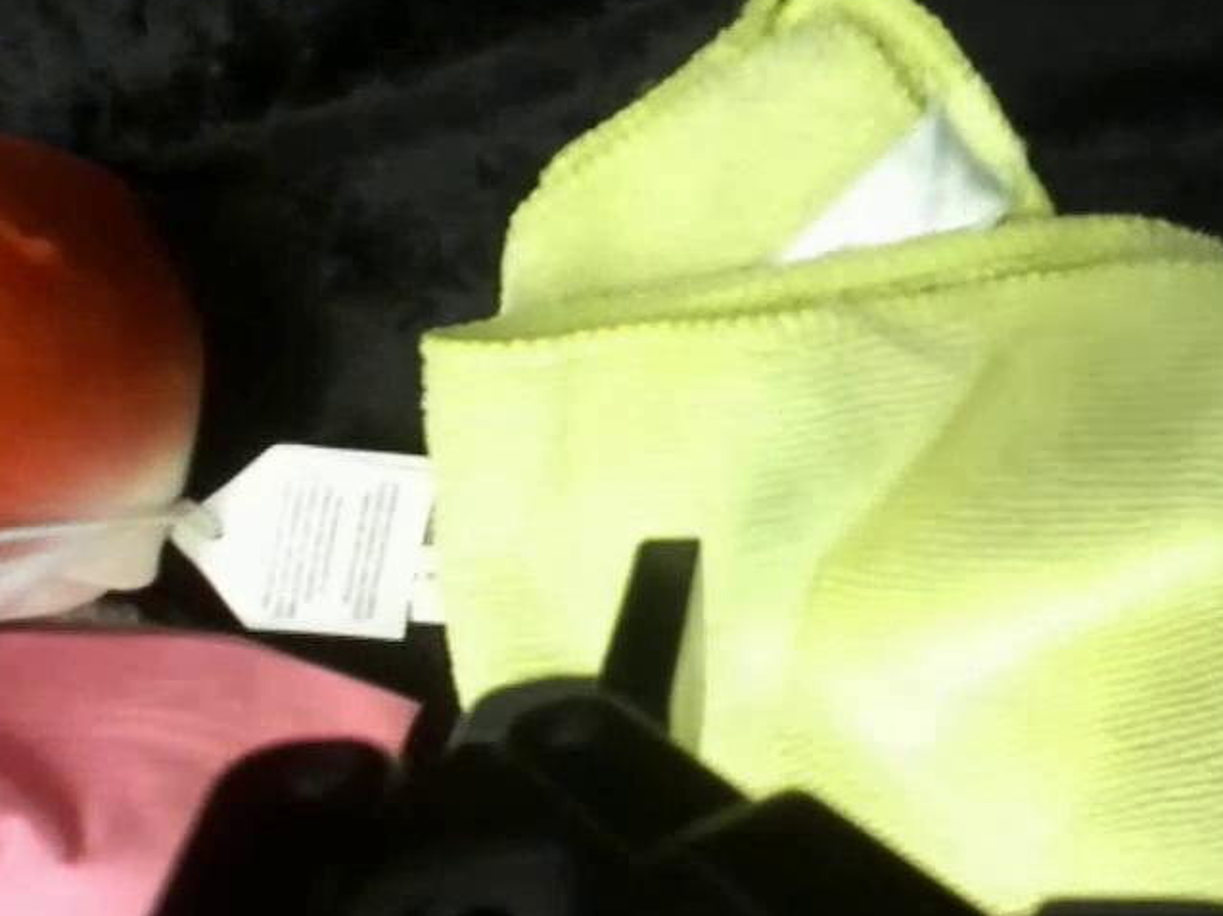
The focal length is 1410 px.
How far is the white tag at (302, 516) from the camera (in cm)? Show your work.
Real size ~ 3.2 cm
Opposite edges: (292, 631), (309, 446)
Size in the image = sqrt((309 - 292)**2 + (631 - 446)**2) = 186 px
Distance from the camera = focal length * real size / size in the image = 1410 * 3.2 / 186 = 24.3 cm
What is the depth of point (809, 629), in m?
0.192
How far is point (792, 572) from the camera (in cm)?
19.5
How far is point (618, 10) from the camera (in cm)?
22.0
